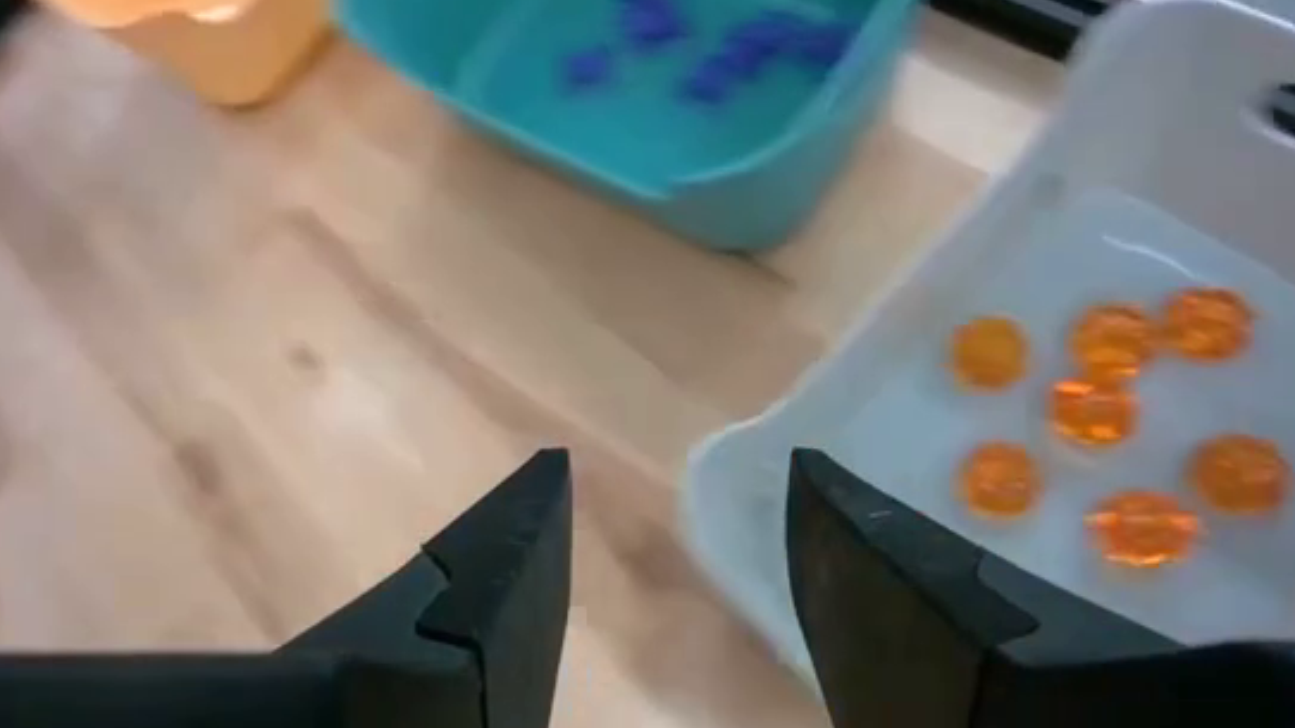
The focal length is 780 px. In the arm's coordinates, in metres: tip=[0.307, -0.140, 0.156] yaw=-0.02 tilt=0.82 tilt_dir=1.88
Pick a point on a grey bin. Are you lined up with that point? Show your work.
Grey bin: at (1198, 225)
Where the gripper would land if lowered vertically: (813, 604)
Gap right in the picture: about 0.129 m
Gap up in the picture: about 0.108 m
Picture right, in the arm's axes = (cos(yaw), sin(yaw)) = (cos(-0.02), sin(-0.02)) = (1.000, -0.020)
Picture up, in the arm's axes = (-sin(yaw), cos(yaw)) = (0.020, 1.000)
Move = gap right * picture right + gap up * picture up = 0.129 * (1.000, -0.020) + 0.108 * (0.020, 1.000) = (0.131, 0.105) m
Target = tip + move = (0.307, -0.140) + (0.131, 0.105) = (0.438, -0.035) m
Length of the move = sqrt(0.131^2 + 0.105^2) = 0.168 m
Lined up (within 0.02 m)? 0.168 >= 0.02, so no
